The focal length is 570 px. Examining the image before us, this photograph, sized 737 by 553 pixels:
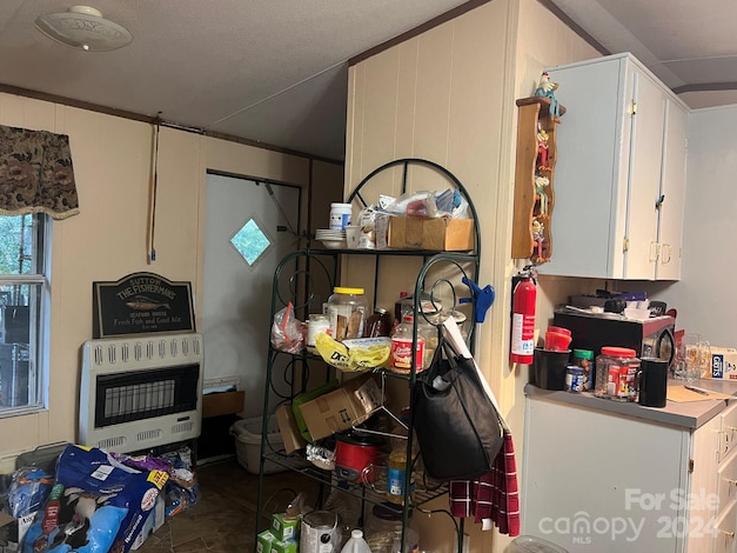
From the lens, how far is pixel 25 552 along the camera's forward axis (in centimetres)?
225

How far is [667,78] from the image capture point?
2.76m

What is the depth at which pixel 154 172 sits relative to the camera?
10.2ft

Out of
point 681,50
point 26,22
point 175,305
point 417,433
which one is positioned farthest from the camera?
point 175,305

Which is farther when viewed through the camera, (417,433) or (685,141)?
(685,141)

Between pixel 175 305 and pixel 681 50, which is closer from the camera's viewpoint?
pixel 681 50

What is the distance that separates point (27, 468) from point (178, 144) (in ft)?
5.87

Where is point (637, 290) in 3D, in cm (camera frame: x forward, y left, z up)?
(274, -130, -7)

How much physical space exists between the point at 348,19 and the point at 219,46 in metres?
0.56

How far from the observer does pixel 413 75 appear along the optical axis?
2191 mm

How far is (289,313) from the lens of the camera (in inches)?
83.9

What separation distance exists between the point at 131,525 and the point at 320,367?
1.86m

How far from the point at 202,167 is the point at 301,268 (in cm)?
92

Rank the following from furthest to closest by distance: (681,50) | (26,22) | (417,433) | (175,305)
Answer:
1. (175,305)
2. (681,50)
3. (26,22)
4. (417,433)

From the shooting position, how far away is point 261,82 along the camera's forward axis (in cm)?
266

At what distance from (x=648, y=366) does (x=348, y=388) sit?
3.29 feet

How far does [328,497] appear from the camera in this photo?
2.60 metres

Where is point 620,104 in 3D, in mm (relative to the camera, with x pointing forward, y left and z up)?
(1889, -840, 575)

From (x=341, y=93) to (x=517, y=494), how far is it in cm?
198

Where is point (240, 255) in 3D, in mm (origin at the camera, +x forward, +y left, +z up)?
(3610, 816, 131)

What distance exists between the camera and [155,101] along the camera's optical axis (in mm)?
2853

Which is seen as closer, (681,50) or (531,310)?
(531,310)

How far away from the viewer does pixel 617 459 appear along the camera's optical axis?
187 centimetres
